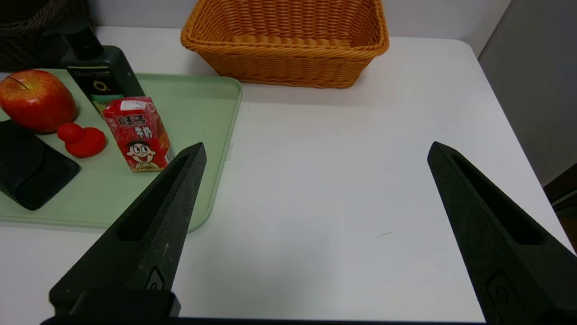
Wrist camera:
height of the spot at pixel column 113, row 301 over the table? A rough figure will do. 245 millimeters.
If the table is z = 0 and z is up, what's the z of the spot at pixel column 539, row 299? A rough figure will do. 239 millimeters.
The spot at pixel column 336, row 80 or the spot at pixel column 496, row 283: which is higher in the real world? The spot at pixel column 496, row 283.
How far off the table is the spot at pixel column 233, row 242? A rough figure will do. 0 millimeters.
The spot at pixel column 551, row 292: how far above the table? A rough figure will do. 241 millimeters.
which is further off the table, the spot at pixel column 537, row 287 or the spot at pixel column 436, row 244 The spot at pixel column 537, row 287.
